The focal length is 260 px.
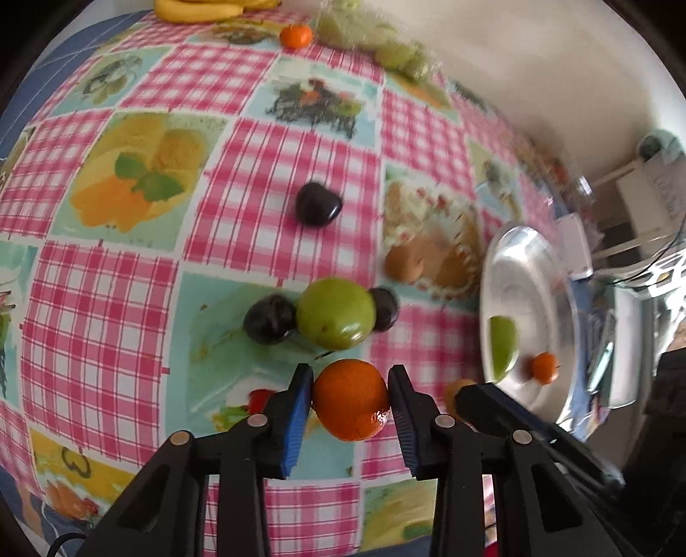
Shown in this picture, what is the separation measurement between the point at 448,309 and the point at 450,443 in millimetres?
146

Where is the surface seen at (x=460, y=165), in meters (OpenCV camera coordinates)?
(0.128, -0.155, 0.249)

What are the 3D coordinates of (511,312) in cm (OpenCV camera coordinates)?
(17.2, 1.1, 23.8)

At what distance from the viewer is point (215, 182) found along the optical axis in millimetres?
142

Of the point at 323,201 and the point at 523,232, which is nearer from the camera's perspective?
the point at 323,201

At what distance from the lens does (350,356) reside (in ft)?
0.52

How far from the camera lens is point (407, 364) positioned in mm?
175

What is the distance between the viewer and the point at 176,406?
112mm

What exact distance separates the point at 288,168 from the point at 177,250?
0.308 feet

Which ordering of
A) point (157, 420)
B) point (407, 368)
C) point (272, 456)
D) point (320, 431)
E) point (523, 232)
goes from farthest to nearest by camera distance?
point (523, 232) → point (407, 368) → point (320, 431) → point (157, 420) → point (272, 456)

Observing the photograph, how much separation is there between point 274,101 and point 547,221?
435mm

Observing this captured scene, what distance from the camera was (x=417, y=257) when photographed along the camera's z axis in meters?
0.17

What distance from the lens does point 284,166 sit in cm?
16.3

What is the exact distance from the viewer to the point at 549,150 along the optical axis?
40.5cm

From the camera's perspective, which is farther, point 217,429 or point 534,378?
point 534,378

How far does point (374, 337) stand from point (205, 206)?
137mm

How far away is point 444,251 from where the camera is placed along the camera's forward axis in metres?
0.21
